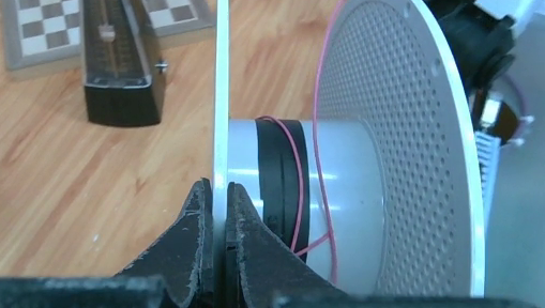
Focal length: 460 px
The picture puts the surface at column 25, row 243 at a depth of 47cm.
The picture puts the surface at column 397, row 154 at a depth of 16cm.
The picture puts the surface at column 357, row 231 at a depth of 17cm.
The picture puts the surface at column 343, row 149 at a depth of 18cm.
